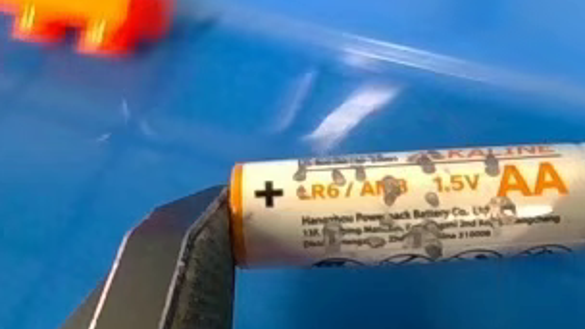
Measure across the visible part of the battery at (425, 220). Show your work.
Real size ≈ 1.4 cm
Opposite edges: (422, 150), (428, 260)
Size in pixels = √((428 − 422)² + (260 − 150)²) = 110 px
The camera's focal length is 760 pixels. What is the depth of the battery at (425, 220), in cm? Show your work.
Distance = focal length × real size / size in pixels = 760 × 1.4 / 110 = 9.7 cm
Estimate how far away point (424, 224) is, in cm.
9.4
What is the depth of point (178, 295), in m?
0.073
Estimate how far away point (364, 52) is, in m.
0.149
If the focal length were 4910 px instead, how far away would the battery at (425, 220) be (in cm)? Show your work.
Distance = focal length × real size / size in pixels = 4910 × 1.4 / 110 = 62.5 cm
